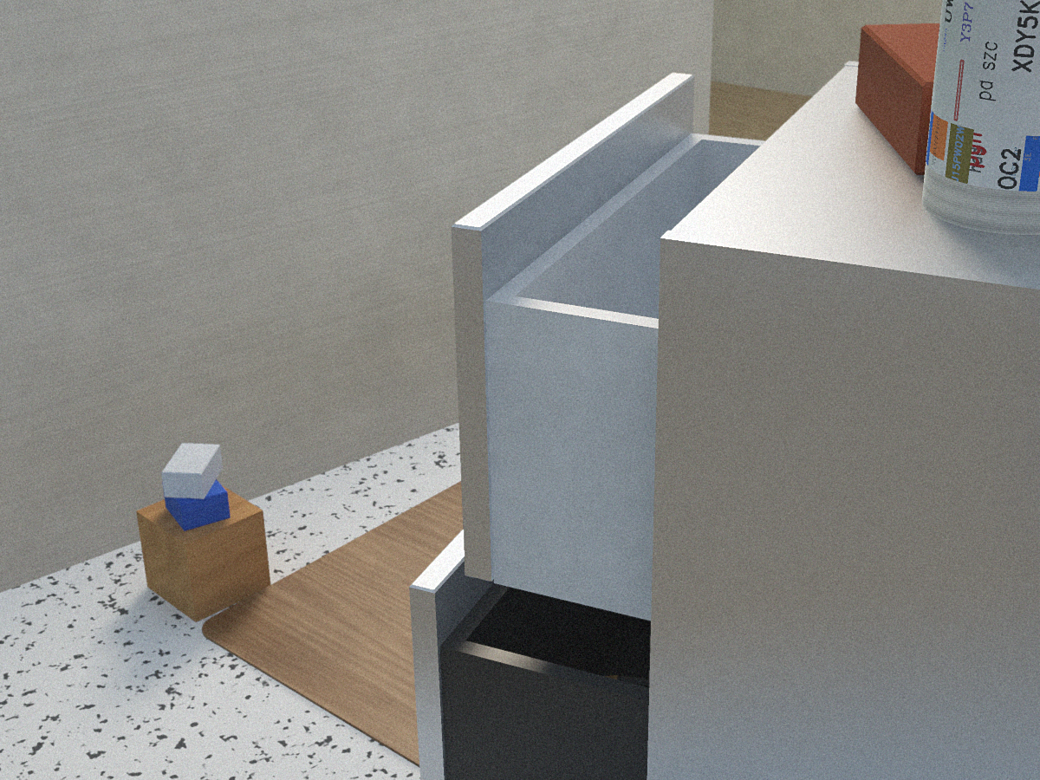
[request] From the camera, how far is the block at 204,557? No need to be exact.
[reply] 87 centimetres
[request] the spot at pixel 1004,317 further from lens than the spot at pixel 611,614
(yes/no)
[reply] No
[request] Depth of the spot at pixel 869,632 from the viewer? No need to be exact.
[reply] 52 centimetres
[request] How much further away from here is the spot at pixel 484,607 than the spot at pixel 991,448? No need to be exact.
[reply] 18 centimetres
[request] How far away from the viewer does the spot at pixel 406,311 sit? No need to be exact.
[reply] 127 centimetres
